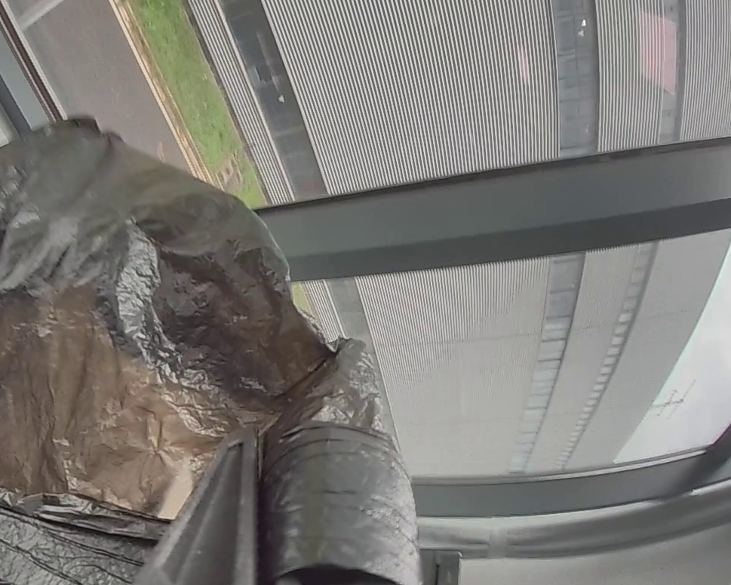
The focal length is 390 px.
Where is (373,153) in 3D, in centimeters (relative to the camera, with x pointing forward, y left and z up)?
(68.8, -2.1, 24.8)

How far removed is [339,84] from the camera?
0.594 meters

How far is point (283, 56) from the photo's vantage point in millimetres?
557

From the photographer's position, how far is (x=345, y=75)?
1.909ft

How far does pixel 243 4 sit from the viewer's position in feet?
1.604

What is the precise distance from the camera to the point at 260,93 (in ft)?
1.982

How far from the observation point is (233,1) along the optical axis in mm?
484

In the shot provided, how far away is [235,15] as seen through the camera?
50.0 cm

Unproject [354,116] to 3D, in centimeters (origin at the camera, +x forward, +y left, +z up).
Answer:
(63.7, 1.0, 29.9)

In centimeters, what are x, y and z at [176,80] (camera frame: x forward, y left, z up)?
(57.7, 32.5, 38.0)

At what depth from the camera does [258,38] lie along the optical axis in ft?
1.747

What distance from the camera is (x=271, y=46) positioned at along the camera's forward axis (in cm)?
54.4
